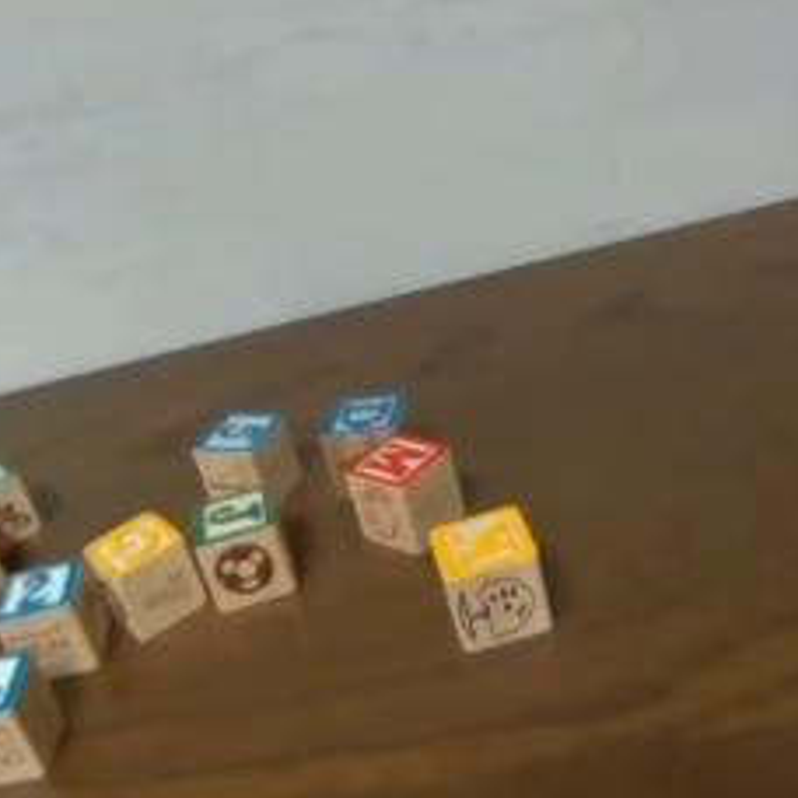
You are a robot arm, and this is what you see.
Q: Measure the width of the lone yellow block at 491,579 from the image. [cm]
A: 3.0 cm
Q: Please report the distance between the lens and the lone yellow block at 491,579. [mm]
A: 354 mm
